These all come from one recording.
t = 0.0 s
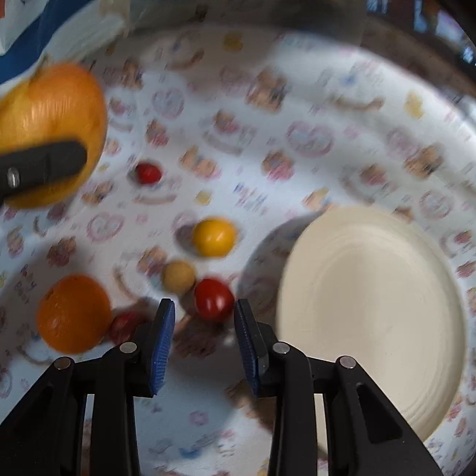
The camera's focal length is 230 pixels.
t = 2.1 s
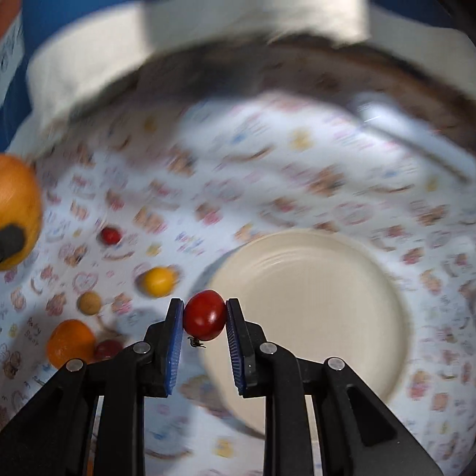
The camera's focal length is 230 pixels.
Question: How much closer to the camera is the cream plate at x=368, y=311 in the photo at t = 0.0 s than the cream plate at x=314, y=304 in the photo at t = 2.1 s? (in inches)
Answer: 2.5 inches

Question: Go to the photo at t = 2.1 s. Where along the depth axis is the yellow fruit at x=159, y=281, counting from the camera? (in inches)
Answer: 7.8 inches

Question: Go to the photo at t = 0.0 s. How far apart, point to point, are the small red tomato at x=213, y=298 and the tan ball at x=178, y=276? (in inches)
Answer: 1.1 inches

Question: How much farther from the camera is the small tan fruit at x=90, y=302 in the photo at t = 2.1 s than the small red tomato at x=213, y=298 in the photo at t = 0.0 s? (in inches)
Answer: 2.7 inches

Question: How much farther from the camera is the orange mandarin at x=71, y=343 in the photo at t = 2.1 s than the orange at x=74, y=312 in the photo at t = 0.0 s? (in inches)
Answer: 1.8 inches

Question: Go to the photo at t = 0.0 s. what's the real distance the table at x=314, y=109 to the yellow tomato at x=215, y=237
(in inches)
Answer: 4.5 inches

